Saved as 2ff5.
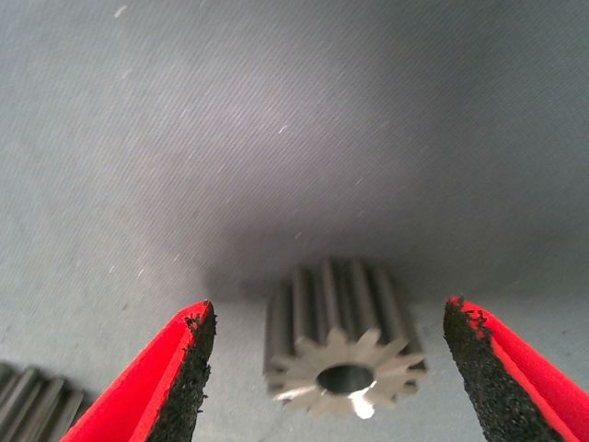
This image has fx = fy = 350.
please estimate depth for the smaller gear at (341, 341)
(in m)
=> approx. 0.08 m
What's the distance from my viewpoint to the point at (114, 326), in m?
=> approx. 0.11 m
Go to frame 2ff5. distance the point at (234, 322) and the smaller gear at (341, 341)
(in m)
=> approx. 0.04 m
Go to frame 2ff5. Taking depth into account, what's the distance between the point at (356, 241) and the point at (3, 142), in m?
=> approx. 0.09 m
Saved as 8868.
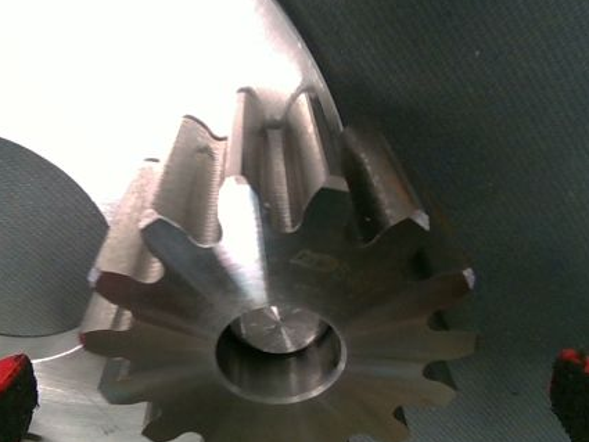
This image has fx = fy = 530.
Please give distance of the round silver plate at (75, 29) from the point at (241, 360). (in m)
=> approx. 0.05 m
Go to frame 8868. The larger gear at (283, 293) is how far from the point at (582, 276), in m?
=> approx. 0.08 m
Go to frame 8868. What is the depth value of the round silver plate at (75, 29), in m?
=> approx. 0.07 m
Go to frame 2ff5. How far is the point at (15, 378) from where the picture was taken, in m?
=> approx. 0.12 m
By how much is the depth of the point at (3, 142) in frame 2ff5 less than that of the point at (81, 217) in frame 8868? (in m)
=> 0.02 m
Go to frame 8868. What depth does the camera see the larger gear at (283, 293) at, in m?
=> approx. 0.07 m
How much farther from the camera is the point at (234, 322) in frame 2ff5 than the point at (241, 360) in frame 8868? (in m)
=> 0.04 m
